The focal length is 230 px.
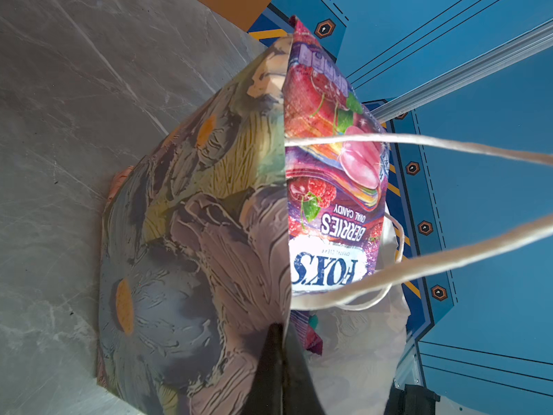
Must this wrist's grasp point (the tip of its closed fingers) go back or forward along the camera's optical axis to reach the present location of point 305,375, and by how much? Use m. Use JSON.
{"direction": "back", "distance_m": 0.027}

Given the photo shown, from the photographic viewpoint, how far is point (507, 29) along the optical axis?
1.840ft

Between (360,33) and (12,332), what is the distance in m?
0.715

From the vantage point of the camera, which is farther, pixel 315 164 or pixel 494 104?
pixel 494 104

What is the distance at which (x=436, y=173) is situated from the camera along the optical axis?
749 millimetres

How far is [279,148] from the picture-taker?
0.087 m

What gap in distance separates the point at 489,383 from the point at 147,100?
1.054 metres

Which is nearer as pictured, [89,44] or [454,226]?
[89,44]

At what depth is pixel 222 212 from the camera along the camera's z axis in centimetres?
10.0

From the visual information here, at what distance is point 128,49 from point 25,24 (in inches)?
3.81

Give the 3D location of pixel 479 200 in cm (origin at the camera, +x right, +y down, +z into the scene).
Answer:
(60.1, -1.9, 67.0)

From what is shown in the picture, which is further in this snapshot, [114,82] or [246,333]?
[114,82]

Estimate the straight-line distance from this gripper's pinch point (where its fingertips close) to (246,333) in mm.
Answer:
14

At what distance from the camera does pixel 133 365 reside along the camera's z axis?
166mm

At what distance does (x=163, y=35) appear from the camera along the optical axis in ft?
1.184

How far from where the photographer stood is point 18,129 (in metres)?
0.238

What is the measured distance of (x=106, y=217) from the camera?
0.784 ft

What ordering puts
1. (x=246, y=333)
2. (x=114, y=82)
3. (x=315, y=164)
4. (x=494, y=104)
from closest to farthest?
(x=246, y=333), (x=315, y=164), (x=114, y=82), (x=494, y=104)

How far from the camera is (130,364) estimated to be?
0.170 meters

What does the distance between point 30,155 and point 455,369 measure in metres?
1.069

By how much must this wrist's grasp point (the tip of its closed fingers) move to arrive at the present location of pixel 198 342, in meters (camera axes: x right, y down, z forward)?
(-0.039, 0.011, 0.019)

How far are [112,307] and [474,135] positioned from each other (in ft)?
3.020

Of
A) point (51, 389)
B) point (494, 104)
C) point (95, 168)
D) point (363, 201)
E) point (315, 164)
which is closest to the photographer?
point (315, 164)

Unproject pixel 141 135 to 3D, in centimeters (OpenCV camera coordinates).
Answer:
(-18.0, -9.0, 31.5)

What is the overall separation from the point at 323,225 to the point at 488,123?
81.9 centimetres

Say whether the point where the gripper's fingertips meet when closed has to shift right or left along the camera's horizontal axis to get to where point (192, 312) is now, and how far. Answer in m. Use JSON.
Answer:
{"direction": "left", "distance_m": 0.043}

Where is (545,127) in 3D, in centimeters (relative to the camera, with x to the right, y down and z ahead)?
(69.3, -19.1, 57.6)
